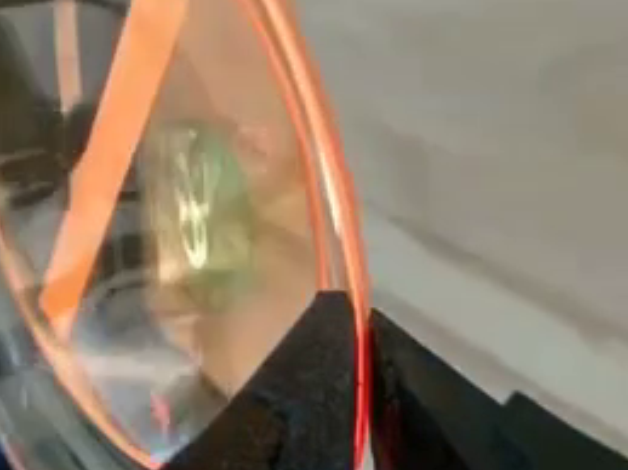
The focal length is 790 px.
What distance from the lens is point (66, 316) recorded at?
0.567 ft

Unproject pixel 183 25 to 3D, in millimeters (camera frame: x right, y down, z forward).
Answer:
(-25, -39, 143)

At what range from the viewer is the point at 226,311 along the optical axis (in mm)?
151

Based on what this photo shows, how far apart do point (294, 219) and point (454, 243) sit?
0.274 metres

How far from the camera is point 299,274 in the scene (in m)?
0.139

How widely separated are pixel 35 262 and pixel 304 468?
132mm

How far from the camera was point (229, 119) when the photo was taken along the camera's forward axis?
14.2 cm

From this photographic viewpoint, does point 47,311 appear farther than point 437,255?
No

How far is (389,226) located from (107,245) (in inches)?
11.30

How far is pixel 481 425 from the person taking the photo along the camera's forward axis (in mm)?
70

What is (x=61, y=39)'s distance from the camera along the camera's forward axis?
0.535 ft

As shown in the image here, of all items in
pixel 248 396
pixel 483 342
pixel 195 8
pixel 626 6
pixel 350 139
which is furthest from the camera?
pixel 350 139

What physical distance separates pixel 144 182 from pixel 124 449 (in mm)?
55

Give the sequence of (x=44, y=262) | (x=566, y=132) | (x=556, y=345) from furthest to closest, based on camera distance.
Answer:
(x=556, y=345) → (x=566, y=132) → (x=44, y=262)

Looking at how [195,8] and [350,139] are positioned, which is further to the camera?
[350,139]

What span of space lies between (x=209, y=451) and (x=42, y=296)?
124mm

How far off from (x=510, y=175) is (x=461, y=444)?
0.309m

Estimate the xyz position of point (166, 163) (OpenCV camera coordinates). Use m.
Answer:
(-0.030, -0.014, 0.154)

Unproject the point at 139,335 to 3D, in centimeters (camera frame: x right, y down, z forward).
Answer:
(-3.7, 2.1, 16.3)

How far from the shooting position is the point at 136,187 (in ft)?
0.523

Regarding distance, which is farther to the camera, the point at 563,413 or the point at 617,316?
the point at 563,413

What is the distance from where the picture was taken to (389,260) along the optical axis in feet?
1.467

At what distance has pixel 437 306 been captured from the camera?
1.388 ft
